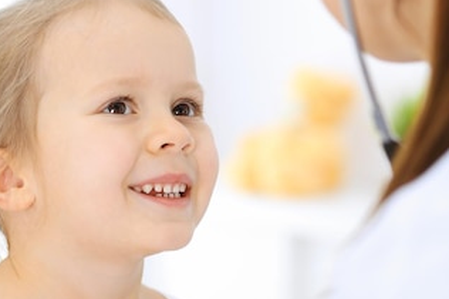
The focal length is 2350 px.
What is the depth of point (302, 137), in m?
2.65
